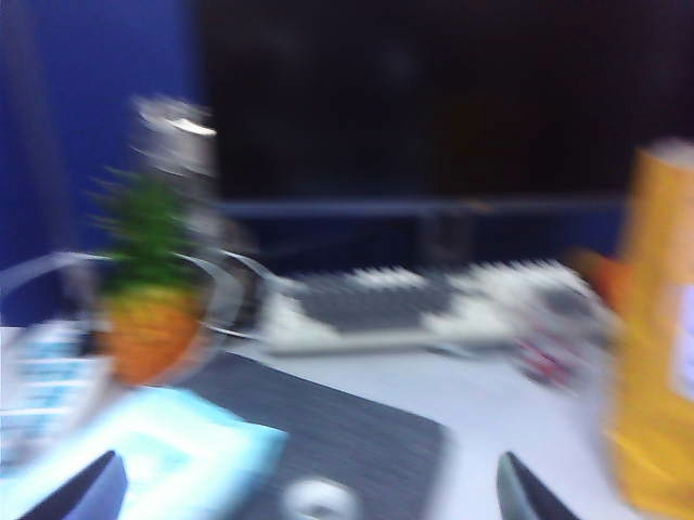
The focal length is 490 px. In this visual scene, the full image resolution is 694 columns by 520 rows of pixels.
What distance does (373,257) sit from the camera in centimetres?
74.5

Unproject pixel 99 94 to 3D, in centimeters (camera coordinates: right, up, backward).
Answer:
(-32.1, 20.9, -61.9)

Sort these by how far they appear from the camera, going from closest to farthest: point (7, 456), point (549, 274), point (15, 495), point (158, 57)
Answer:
point (15, 495)
point (7, 456)
point (158, 57)
point (549, 274)

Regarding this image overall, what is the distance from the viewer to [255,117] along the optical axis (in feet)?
1.659

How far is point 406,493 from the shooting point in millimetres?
378

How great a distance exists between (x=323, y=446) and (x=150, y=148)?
0.376m

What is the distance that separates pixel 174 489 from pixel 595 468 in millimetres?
349

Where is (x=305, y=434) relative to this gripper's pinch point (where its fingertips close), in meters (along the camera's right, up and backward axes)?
(-0.035, -0.114, -0.336)

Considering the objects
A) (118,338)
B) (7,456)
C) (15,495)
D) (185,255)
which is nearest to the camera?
(15,495)

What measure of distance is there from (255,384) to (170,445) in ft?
0.470

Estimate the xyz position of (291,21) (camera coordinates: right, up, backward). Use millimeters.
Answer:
(-63, 232, -476)

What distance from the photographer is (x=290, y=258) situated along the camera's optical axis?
72.5cm

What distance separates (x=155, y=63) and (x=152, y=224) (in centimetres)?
25.7

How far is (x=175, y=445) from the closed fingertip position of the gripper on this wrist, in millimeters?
305

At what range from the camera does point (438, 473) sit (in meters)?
0.400

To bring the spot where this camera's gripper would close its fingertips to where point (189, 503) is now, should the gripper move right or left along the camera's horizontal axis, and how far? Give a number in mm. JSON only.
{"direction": "left", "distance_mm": 99}

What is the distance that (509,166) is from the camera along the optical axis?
22.41 inches

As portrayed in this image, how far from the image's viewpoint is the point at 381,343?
587 millimetres

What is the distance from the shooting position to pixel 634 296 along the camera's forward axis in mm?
370

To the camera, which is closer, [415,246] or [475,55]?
[475,55]

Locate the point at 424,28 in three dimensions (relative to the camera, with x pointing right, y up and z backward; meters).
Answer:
(0.069, 0.235, -0.498)

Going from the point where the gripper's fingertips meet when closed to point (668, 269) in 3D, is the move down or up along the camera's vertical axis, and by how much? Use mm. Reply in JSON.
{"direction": "up", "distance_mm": 33}

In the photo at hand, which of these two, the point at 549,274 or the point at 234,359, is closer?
the point at 234,359

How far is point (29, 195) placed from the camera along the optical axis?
60.8cm

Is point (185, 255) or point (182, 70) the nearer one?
point (185, 255)

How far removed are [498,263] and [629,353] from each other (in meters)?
0.383

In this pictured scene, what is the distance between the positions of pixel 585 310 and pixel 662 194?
1.086ft
